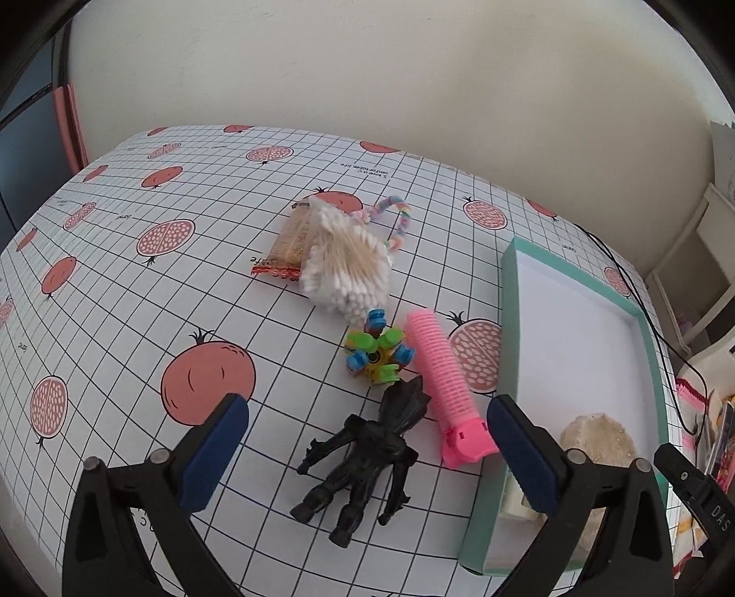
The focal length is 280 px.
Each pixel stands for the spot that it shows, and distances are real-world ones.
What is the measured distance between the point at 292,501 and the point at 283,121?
24.88 inches

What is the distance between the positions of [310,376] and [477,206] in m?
0.311

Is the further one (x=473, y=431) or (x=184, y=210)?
(x=184, y=210)

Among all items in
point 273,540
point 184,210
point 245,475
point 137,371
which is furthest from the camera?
point 184,210

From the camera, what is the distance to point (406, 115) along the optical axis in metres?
0.410

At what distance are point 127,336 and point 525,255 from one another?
391mm

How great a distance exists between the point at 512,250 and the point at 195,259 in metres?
0.305

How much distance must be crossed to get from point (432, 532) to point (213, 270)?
0.259m

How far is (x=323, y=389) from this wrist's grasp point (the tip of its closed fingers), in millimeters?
54

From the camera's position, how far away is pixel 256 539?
0.372ft

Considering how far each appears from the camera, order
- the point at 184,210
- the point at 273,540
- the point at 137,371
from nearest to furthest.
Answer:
the point at 273,540
the point at 137,371
the point at 184,210

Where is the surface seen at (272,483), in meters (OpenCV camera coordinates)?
(-0.054, 0.097, 0.136)

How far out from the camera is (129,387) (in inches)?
5.81

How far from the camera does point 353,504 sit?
0.120 m

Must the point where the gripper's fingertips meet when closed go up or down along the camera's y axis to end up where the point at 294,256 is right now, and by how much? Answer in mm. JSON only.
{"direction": "up", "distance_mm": 80}

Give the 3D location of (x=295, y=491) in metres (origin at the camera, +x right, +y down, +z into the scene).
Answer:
(-0.040, 0.101, 0.136)

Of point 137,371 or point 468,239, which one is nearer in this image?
point 137,371

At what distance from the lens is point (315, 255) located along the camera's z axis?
19.5cm

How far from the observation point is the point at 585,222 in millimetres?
415

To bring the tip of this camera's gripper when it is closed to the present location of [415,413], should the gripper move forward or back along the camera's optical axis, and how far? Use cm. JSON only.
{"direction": "forward", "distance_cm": 2.0}

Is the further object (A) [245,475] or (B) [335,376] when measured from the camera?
(B) [335,376]

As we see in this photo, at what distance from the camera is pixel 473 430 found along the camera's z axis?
0.144m

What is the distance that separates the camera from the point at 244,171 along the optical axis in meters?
0.326

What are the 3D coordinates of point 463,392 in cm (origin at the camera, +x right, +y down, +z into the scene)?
(5.9, 4.6, 15.9)

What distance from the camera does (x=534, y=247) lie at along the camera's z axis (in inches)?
10.25

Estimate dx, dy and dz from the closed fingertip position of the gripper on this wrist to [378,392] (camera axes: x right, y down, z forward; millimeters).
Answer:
(8, 15, 49)

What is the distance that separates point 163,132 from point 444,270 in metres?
0.724
